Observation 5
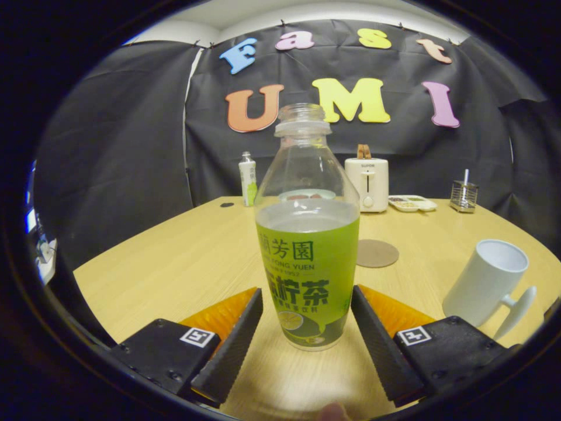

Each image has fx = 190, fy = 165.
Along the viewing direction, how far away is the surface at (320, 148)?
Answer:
about 0.100 m
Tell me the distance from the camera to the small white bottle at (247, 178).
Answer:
about 0.620 m
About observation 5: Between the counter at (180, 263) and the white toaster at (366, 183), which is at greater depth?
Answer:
the white toaster
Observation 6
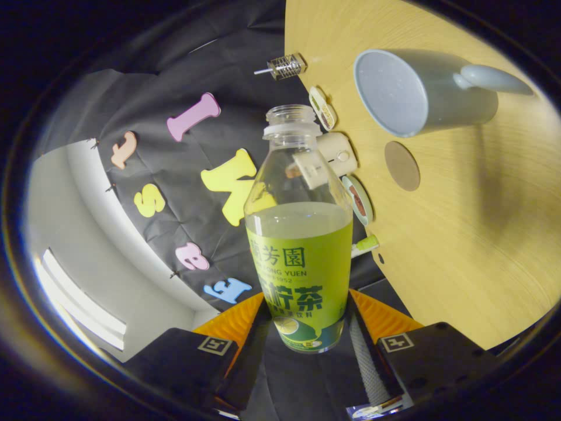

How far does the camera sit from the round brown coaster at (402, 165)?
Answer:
about 0.290 m
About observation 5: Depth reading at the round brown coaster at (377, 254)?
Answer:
about 0.260 m
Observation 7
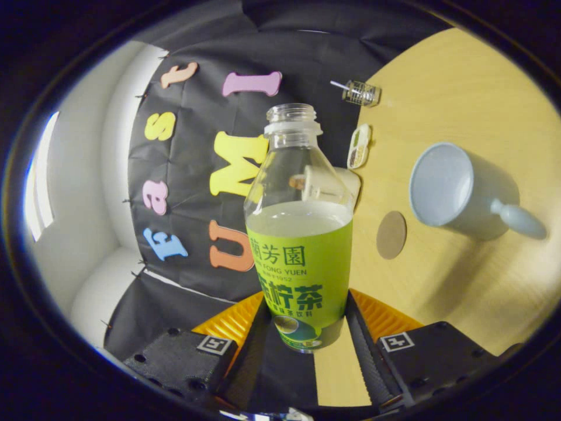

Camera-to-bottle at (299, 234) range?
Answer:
about 0.085 m
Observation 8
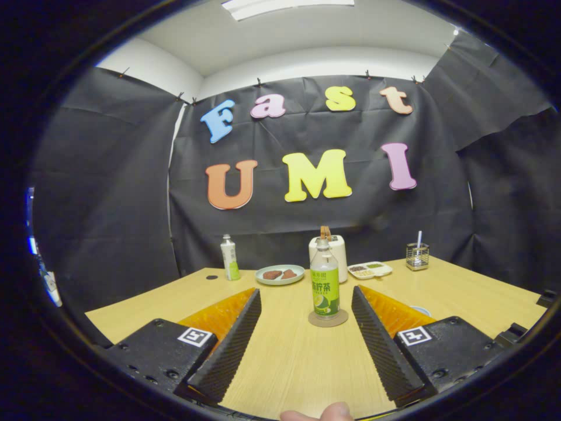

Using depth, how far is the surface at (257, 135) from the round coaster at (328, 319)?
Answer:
about 1.019 m
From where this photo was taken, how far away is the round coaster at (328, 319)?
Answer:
about 0.331 m
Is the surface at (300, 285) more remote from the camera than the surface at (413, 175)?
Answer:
no
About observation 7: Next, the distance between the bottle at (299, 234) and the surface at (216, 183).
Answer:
about 0.855 m
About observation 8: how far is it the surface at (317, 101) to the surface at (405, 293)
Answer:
about 1.156 m
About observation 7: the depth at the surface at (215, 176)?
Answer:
about 0.850 m
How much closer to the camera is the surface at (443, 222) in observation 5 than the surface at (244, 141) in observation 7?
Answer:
0.444 m
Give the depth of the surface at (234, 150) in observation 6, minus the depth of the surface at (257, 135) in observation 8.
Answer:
-0.203 m
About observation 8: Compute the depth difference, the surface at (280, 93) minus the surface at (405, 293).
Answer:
about 0.615 m
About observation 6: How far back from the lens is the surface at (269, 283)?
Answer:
about 0.094 m
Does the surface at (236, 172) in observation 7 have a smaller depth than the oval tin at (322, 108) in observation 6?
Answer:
no
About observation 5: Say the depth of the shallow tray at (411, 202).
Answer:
about 0.489 m
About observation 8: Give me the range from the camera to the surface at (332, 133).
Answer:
about 0.906 m
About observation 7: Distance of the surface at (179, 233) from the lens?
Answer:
about 0.987 m
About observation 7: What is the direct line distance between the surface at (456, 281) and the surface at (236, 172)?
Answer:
about 0.861 m
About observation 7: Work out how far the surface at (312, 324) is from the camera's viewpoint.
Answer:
about 0.099 m
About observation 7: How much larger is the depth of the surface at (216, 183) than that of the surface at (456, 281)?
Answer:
about 0.742 m
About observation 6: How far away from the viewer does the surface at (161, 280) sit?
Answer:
about 1.443 m
